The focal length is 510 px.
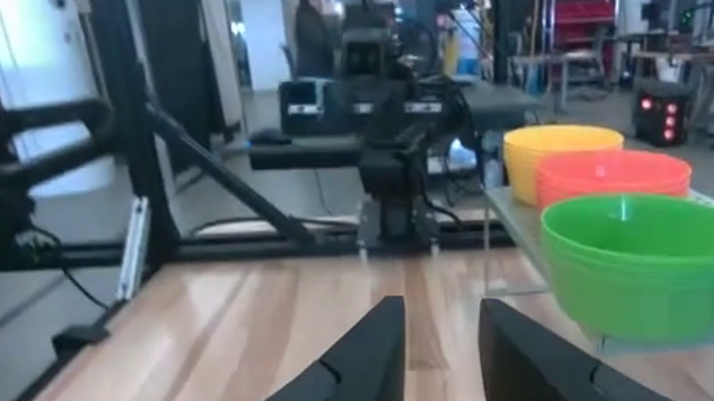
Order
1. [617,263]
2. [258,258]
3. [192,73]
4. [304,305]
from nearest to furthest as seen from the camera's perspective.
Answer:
[617,263]
[304,305]
[258,258]
[192,73]

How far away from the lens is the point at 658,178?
0.404 metres

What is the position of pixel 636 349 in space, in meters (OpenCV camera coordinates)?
(0.165, 0.088, 0.286)

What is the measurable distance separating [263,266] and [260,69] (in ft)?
11.645

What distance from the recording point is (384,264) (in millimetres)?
731

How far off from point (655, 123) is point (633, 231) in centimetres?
477.3

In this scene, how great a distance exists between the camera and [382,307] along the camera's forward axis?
10.0 cm

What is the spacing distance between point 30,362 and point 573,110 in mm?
4650

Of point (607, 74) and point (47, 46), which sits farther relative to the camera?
point (607, 74)

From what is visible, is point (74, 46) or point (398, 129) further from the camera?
point (74, 46)

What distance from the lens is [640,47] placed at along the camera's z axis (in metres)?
4.397

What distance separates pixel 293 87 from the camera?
57.6cm

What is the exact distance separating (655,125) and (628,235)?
4.774m

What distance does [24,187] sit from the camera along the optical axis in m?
0.791

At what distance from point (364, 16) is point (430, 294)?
34.2 centimetres

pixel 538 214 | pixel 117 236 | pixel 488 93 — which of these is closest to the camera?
pixel 538 214

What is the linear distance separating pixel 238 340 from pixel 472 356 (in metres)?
0.259

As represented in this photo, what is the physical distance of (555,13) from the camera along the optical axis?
4531 millimetres

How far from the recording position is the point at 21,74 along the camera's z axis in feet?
11.544

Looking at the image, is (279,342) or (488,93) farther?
(488,93)

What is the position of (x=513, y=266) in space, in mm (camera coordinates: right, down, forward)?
(216, 91, 689)

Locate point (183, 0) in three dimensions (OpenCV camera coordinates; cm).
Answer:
(-106.5, -122.9, 332.3)

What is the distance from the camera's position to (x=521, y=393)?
77 millimetres
